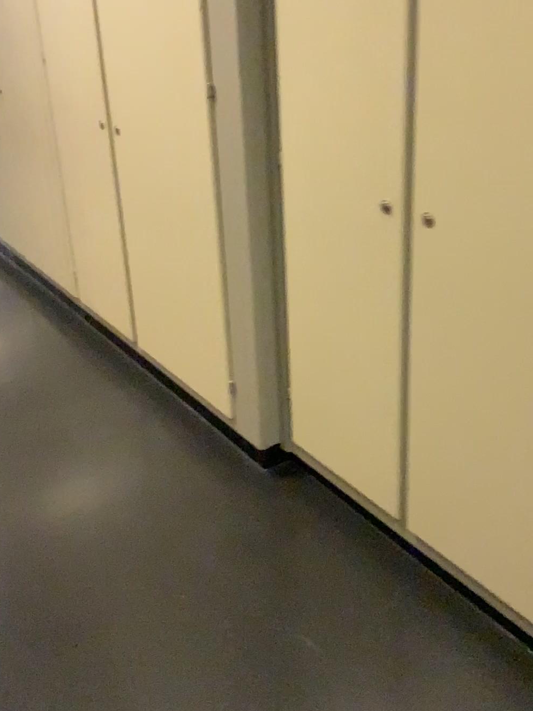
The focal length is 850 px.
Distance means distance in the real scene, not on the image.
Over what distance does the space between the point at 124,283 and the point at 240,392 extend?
0.84 meters

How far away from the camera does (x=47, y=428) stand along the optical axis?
294 centimetres

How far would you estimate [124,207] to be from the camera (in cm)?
298

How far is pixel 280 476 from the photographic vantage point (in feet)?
8.54

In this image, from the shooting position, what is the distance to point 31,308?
13.1ft

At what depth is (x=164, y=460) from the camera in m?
2.72

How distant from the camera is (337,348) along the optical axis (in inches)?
86.7

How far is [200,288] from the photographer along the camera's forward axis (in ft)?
8.54

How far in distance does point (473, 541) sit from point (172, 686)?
2.40 ft

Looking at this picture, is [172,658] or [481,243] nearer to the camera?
[481,243]

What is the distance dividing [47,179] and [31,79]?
416mm

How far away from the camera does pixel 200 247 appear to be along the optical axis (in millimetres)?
2525

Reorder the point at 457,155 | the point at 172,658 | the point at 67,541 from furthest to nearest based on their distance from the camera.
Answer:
the point at 67,541 > the point at 172,658 > the point at 457,155

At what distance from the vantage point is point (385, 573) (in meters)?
2.18

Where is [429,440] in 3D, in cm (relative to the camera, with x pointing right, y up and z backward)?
(37, -20, -197)

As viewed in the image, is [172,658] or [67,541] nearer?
[172,658]

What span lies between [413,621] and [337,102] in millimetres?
1213

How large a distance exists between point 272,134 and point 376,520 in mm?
1062

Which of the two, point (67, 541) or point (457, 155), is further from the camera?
point (67, 541)

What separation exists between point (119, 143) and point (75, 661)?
1.67 metres

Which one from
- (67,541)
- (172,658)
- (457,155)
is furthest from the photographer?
(67,541)

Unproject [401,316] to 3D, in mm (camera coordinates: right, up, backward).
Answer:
(307, 90, -1936)

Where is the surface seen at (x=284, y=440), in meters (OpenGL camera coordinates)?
(0.05, -0.25, -2.54)
